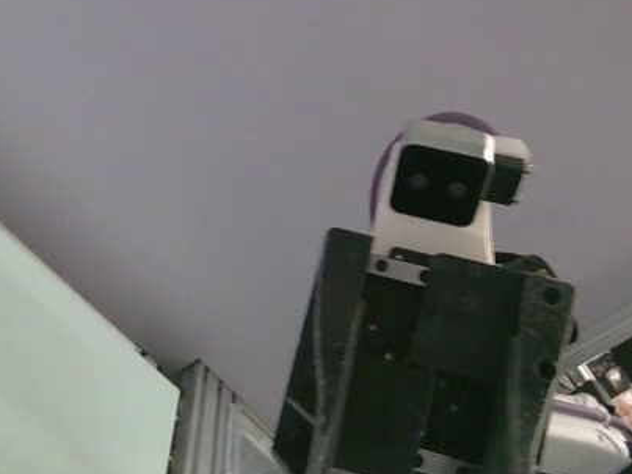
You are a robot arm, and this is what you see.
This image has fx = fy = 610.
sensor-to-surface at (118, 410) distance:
20.8in
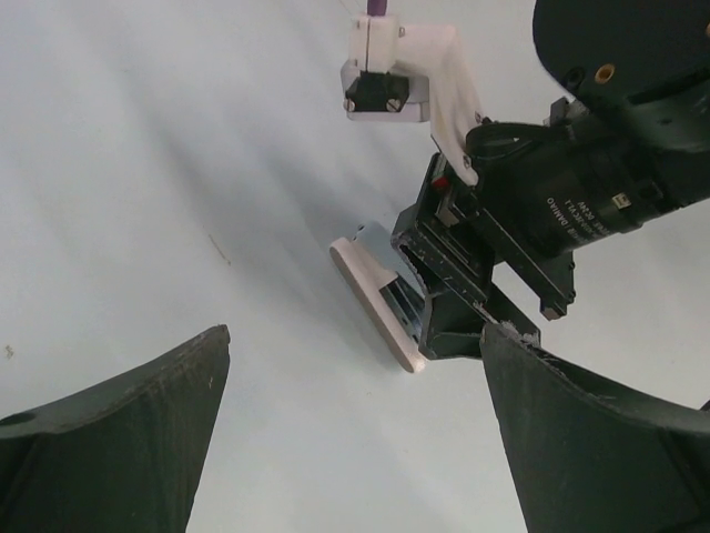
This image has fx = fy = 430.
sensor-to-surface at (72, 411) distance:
3.0in
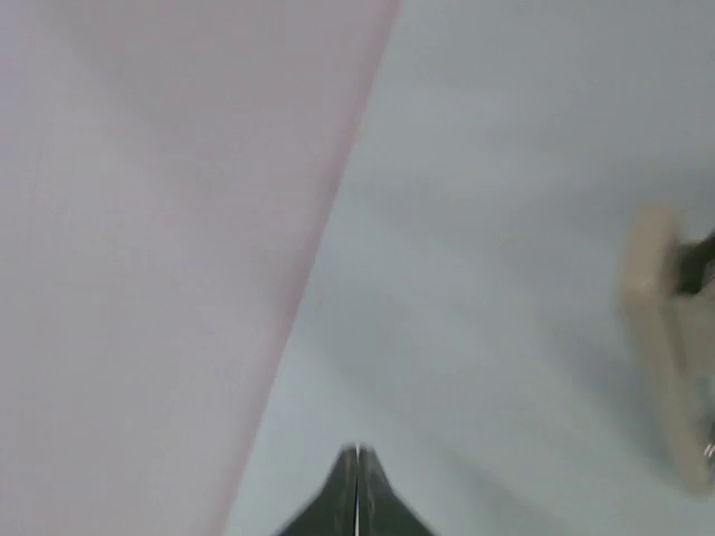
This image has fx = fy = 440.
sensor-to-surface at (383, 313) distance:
14.0in
